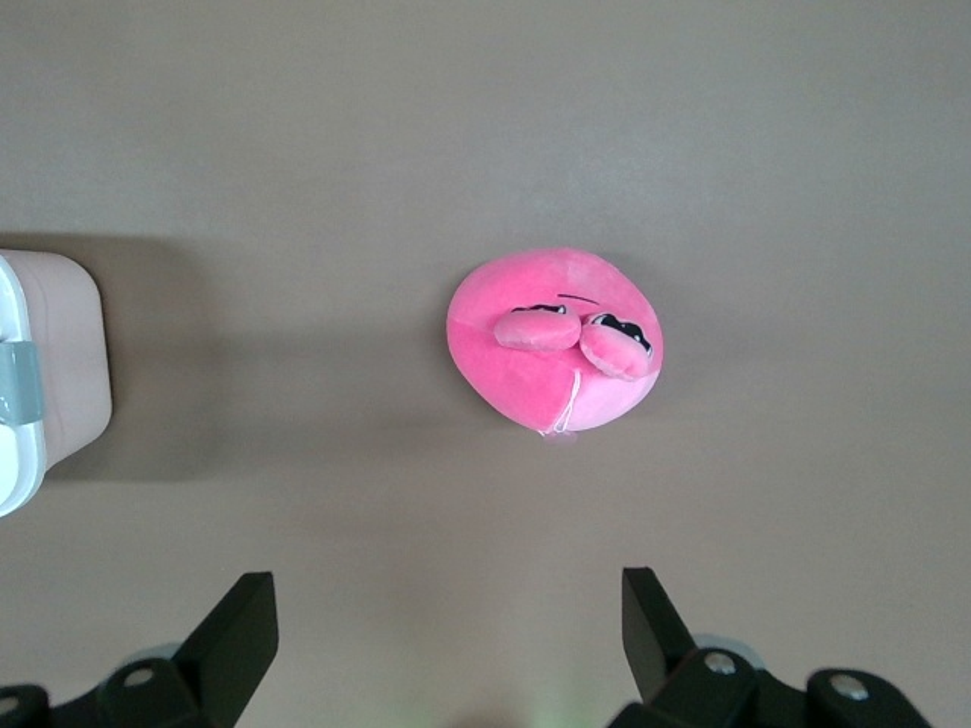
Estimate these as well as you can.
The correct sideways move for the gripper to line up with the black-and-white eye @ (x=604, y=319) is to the right.
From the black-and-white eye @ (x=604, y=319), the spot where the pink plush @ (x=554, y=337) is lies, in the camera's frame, 3.9 centimeters left, 1.5 centimeters down and 2.3 centimeters back.
